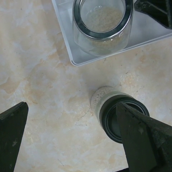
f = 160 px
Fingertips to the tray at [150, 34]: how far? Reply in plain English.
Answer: roughly 237 millimeters
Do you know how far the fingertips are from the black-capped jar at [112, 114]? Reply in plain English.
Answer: About 73 millimeters from the black-capped jar at [112, 114].
